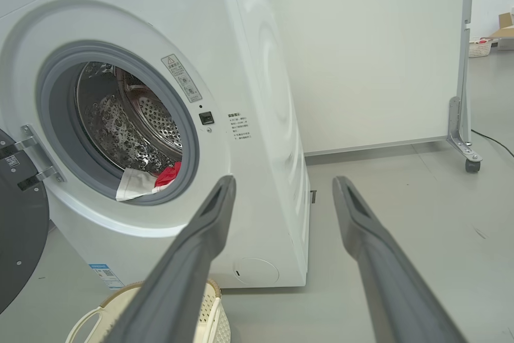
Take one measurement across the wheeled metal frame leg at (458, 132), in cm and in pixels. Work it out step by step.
Real size ≈ 25.2 cm
Opposite edges: (449, 107), (472, 172)
Size in pixels = sqrt((472 - 449)^2 + (172 - 107)^2) = 69 px
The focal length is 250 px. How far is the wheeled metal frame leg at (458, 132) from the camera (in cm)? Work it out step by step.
Depth = focal length * real size / size in pixels = 250 * 25.2 / 69 = 91.3 cm
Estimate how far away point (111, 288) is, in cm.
73.6
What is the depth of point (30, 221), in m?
0.492
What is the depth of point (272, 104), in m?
0.504
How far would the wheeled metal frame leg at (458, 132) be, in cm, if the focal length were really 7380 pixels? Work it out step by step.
Depth = focal length * real size / size in pixels = 7380 * 25.2 / 69 = 2695.3 cm
